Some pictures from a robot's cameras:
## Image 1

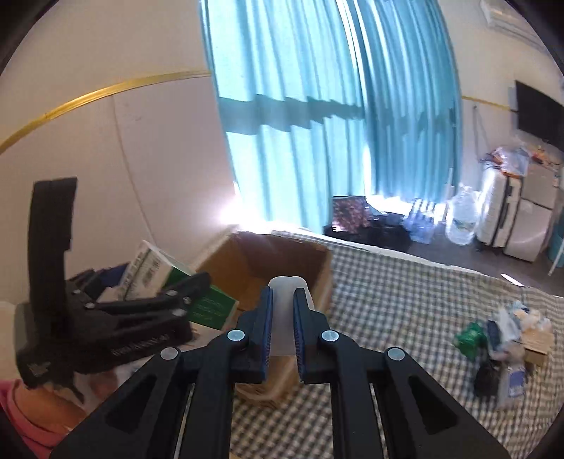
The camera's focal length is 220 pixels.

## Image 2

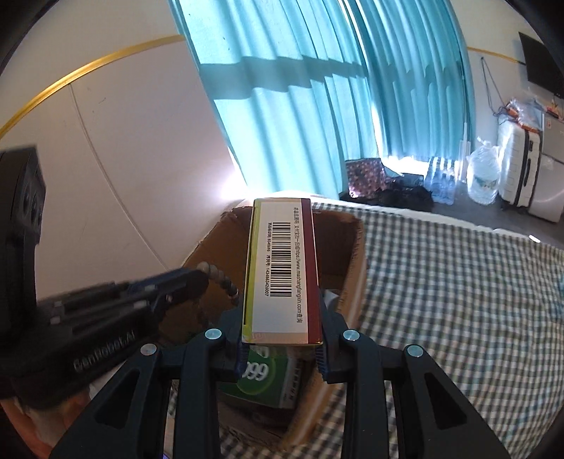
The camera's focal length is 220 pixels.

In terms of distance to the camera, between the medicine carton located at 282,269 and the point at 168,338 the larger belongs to the point at 168,338.
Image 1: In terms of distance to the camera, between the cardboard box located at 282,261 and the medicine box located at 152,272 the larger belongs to the cardboard box.
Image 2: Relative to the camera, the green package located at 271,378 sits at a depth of 0.188 m.
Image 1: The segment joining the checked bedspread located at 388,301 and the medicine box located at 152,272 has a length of 0.423 m.
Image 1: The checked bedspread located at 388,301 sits 0.399 m from the camera.
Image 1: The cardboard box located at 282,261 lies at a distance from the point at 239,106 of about 0.633 m.
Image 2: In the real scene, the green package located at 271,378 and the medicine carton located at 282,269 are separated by 0.159 m, point to point.
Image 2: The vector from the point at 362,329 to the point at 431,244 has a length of 0.199 m.
